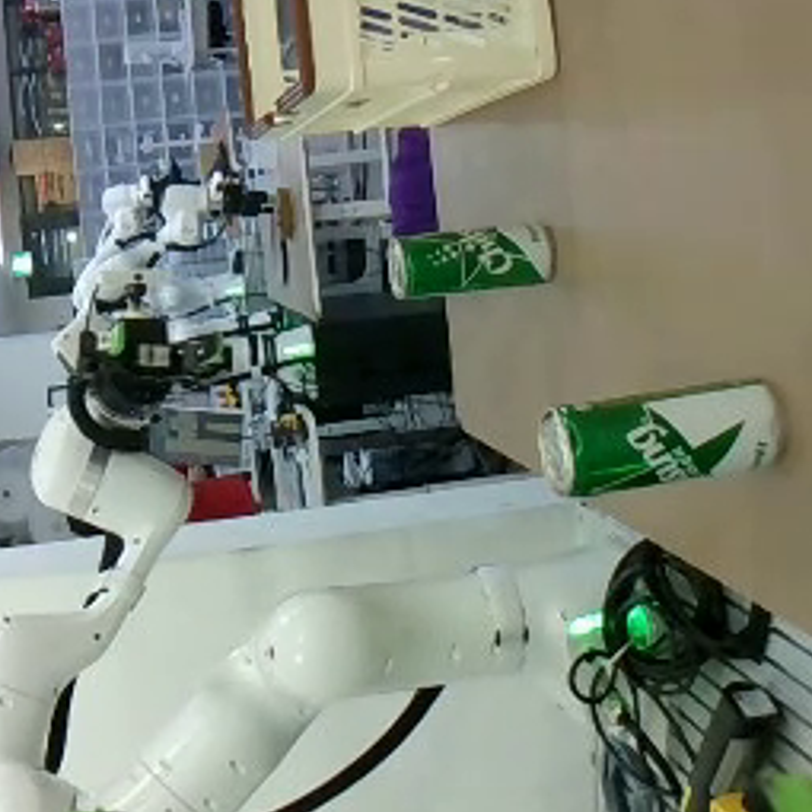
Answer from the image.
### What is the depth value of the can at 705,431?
About 618 mm

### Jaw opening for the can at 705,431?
About 48 mm

